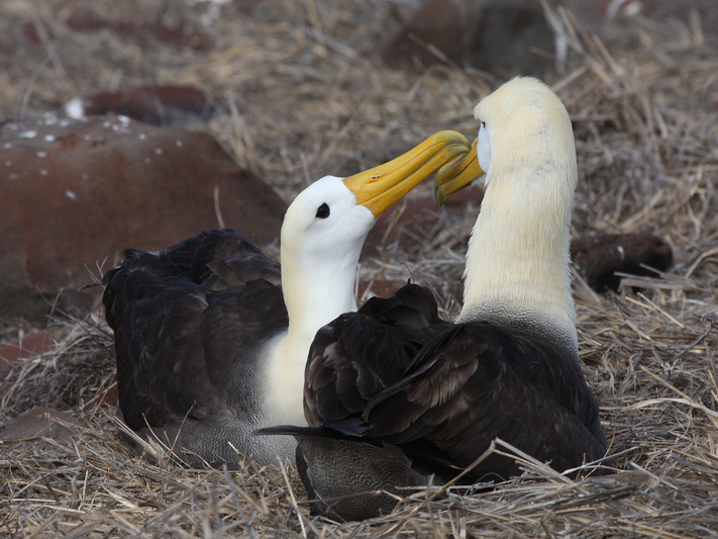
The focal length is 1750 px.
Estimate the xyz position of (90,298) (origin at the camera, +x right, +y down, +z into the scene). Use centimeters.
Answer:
(-160, 17, 1043)

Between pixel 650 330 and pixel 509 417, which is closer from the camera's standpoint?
pixel 509 417

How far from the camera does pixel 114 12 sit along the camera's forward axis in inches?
940

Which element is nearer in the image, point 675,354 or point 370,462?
point 370,462

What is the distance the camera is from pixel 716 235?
10.8m

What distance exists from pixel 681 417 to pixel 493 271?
102cm

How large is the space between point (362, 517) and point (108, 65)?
1421 cm

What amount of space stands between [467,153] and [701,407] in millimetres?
1399

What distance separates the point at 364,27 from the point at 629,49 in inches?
125

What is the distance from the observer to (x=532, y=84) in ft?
20.8

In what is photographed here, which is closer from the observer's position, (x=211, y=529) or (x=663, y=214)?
(x=211, y=529)

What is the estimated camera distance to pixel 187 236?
11.0 metres

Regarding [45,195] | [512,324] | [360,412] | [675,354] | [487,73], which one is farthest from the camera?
[487,73]

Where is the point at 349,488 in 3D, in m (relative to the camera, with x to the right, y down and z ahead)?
(-0.03, 0.69, 5.52)

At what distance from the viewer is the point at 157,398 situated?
7.08 m

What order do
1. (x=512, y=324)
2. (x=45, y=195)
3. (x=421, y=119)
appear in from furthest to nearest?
1. (x=421, y=119)
2. (x=45, y=195)
3. (x=512, y=324)

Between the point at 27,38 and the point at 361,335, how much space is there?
15.7 meters

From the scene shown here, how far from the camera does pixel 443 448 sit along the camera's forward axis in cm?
538

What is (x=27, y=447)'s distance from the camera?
7100 mm

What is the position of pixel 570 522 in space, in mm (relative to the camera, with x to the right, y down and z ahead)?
(618, 739, 5125)

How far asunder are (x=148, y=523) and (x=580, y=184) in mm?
7269

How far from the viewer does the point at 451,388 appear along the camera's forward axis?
17.2 feet

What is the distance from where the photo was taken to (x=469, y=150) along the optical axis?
6849 millimetres
